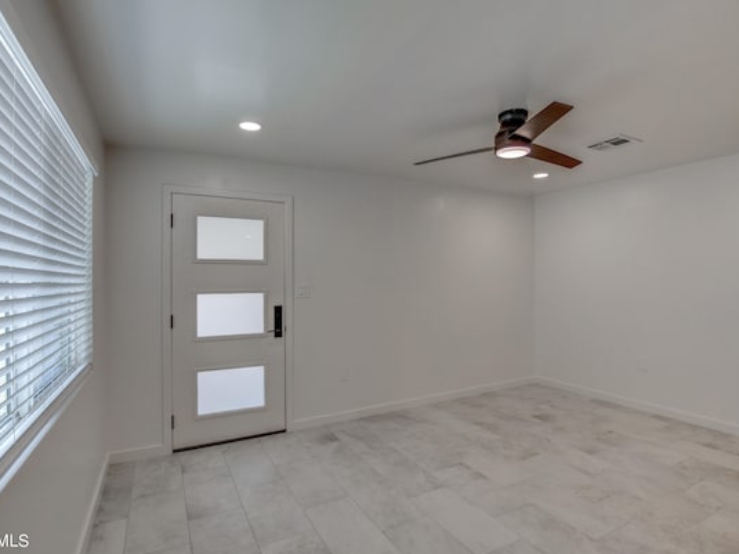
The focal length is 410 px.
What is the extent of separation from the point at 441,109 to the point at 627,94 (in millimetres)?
1092

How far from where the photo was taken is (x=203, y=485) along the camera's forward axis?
2.88 metres

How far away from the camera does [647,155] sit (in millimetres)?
3669

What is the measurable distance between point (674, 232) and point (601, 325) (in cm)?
126

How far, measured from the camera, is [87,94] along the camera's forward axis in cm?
239

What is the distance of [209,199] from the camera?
11.8 feet

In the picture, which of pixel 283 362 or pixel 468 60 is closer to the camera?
pixel 468 60

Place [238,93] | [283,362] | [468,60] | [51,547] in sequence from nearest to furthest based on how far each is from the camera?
1. [51,547]
2. [468,60]
3. [238,93]
4. [283,362]

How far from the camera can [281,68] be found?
2.13 metres

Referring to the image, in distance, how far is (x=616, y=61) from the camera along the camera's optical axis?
205 centimetres

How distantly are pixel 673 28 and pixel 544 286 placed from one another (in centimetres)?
398

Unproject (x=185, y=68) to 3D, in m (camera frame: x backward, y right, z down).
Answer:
(-2.12, -0.95, -1.08)

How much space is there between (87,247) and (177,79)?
120 centimetres

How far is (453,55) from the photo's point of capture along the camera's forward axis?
2006 millimetres

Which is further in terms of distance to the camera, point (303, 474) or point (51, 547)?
point (303, 474)

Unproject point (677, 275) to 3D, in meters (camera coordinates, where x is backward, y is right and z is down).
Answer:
(-4.09, 3.08, -0.02)

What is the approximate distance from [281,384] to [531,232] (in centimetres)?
379

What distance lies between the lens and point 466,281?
4.99 meters

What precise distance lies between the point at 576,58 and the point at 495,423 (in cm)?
324

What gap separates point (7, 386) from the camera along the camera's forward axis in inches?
50.9

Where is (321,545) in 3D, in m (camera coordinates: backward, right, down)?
(-2.24, -0.26, 1.45)

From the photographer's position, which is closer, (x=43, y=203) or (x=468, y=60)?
(x=43, y=203)

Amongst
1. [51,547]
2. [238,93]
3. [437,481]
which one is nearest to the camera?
[51,547]
